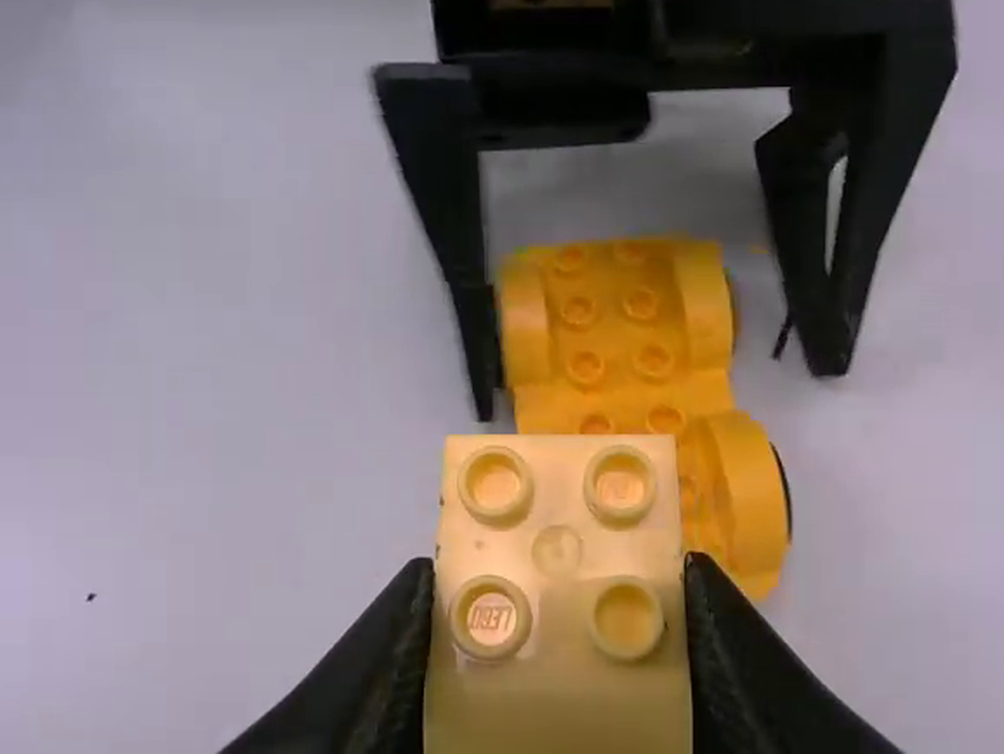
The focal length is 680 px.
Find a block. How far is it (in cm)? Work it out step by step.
Pixel: (558, 657)
Edges: (436, 594), (681, 594)
Size in pixels = 681 - 436 = 245 px
Physical size: about 3.1 cm
Depth = focal length * physical size / size in pixels = 680 * 3.1 / 245 = 8.6 cm
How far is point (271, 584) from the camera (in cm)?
16.0
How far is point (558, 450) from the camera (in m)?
0.09
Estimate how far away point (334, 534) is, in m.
0.17
